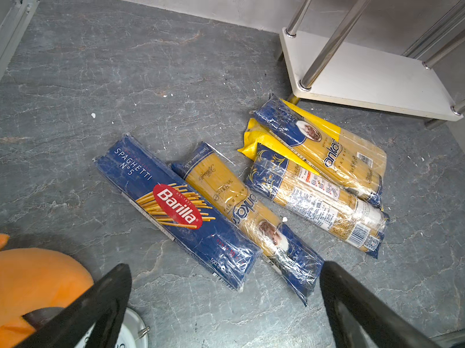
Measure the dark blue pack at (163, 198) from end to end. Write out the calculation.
True span ≈ 25.7 cm
Endpoints: (108, 150), (249, 272)
Apparent span = √((249 - 108)² + (272 - 150)²) = 186 px
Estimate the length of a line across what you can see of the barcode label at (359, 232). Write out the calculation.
True span ≈ 3.9 cm
Endpoints: (353, 245), (364, 225)
Apparent span = √((364 - 353)² + (245 - 225)²) = 23 px
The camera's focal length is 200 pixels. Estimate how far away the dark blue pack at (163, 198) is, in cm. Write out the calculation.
Distance from the camera = focal length × true span / apparent span = 200 × 25.7 / 186 = 27.6 cm
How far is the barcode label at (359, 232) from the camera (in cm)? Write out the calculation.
Distance from the camera = focal length × true span / apparent span = 200 × 3.9 / 23 = 33.9 cm
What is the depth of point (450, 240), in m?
0.420
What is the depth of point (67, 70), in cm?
36.6
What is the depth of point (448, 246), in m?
0.413
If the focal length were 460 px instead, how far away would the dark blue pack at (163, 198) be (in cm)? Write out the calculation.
Distance from the camera = focal length × true span / apparent span = 460 × 25.7 / 186 = 63.6 cm
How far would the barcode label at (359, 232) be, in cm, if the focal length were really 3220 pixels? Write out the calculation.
Distance from the camera = focal length × true span / apparent span = 3220 × 3.9 / 23 = 546.0 cm
